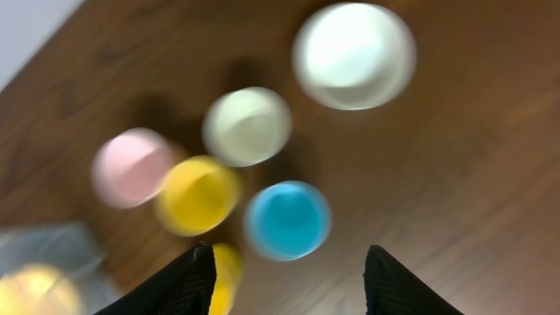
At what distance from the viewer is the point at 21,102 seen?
1.444 feet

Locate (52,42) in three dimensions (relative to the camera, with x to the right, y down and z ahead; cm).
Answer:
(-32.0, -16.3, 43.6)

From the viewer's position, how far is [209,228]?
32.2cm

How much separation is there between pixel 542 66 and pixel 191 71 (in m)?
0.43

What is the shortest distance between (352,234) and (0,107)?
52.1cm

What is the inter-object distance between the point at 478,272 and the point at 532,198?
108 mm

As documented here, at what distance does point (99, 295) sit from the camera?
0.41m

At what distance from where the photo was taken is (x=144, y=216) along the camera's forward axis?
414 mm

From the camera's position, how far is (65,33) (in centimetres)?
43.3

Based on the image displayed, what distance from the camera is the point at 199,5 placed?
16.13 inches

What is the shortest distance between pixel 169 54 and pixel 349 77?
0.24m

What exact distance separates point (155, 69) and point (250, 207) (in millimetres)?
225

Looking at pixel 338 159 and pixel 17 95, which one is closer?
pixel 338 159

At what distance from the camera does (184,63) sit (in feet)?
1.35

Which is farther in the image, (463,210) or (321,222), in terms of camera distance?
(463,210)

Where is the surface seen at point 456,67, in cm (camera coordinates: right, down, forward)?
(21.4, -10.9, 36.7)

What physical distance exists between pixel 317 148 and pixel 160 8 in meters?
0.28

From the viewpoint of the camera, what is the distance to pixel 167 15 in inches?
16.35

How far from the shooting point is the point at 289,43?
0.39 metres

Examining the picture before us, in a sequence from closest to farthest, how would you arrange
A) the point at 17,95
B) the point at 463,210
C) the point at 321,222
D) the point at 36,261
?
the point at 321,222, the point at 463,210, the point at 36,261, the point at 17,95

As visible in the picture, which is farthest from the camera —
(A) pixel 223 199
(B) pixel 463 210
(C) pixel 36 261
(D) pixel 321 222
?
(C) pixel 36 261

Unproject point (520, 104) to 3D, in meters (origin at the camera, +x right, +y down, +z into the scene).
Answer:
(0.286, -0.063, 0.357)

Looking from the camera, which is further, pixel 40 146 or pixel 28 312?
pixel 40 146
